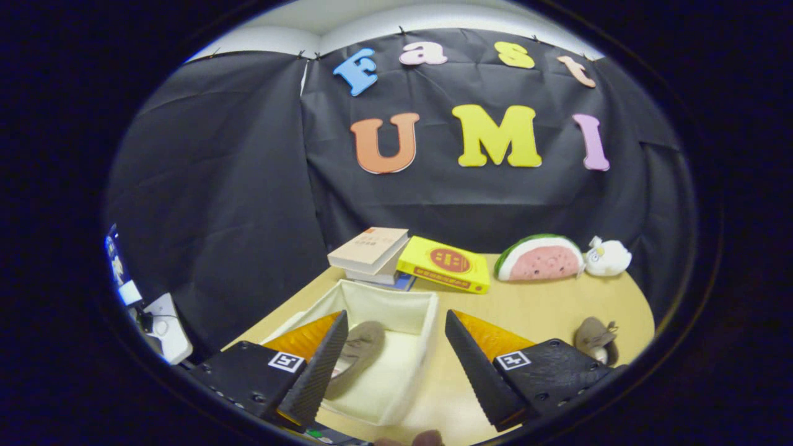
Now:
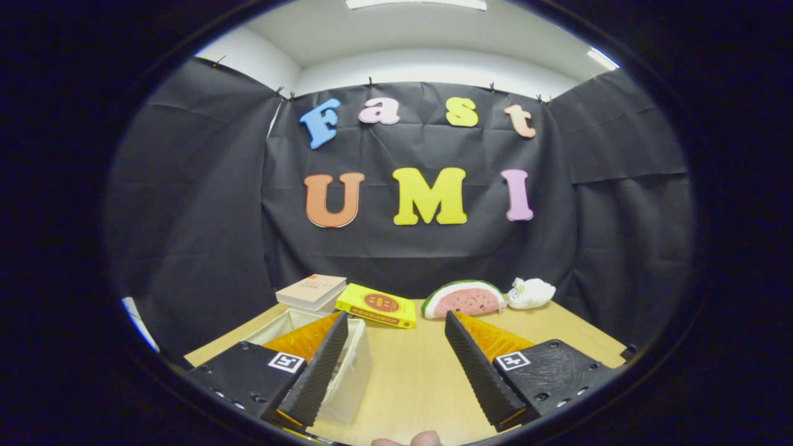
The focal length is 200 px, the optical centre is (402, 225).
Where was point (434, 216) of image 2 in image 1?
[505, 157]
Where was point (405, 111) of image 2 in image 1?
[451, 52]
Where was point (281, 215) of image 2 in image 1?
[330, 168]
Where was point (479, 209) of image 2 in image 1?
[554, 153]
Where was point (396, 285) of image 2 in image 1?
[468, 235]
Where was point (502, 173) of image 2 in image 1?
[573, 117]
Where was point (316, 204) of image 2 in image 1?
[368, 150]
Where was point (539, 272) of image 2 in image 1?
[614, 233]
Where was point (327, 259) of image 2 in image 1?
[385, 209]
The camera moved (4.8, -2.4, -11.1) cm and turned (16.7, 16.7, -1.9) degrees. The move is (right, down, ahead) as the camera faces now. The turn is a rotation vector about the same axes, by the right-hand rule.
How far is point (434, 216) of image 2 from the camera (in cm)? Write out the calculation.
Same point in image 1: (505, 157)
Lens distortion: too large to triangulate
Depth by eye ≈ 94.5 cm
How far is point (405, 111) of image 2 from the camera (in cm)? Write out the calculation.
Same point in image 1: (451, 52)
Lens distortion: too large to triangulate
Depth by eye ≈ 93.6 cm
